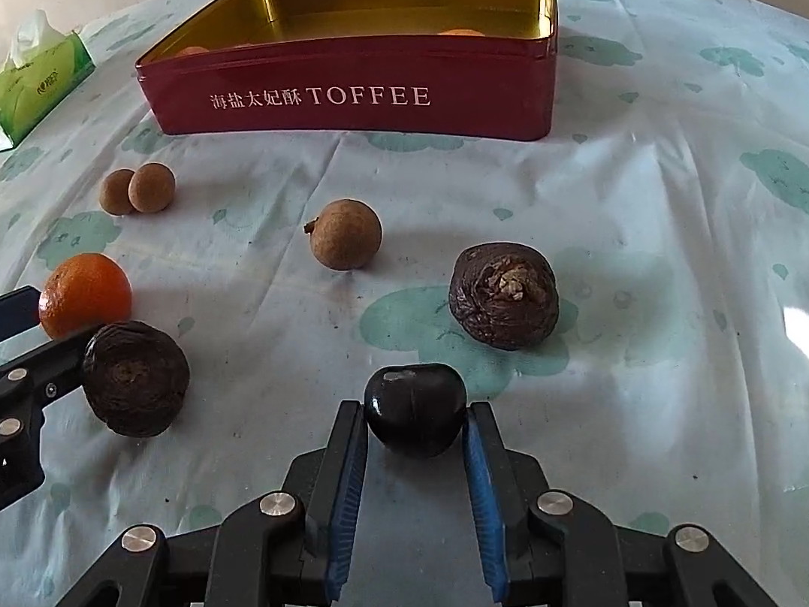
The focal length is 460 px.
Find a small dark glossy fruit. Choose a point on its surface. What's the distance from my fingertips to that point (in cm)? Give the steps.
Where the fingertips would meet: pixel (417, 426), depth ≈ 12.9 cm
Small dark glossy fruit: pixel (414, 409), depth ≈ 11.2 cm
Ahead = object depth − fingertip depth = 11.2 − 12.9 = -1.7 cm
Right of the fingertips ≈ -0.1 cm
Down from the fingertips ≈ -0.9 cm
Total distance = √(ahead² + right² + down²) = √((-1.7)² + (-0.1)² + (-0.9)²) = 1.9 cm
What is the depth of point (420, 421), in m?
0.112
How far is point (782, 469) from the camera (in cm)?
10.3
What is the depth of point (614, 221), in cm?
16.7
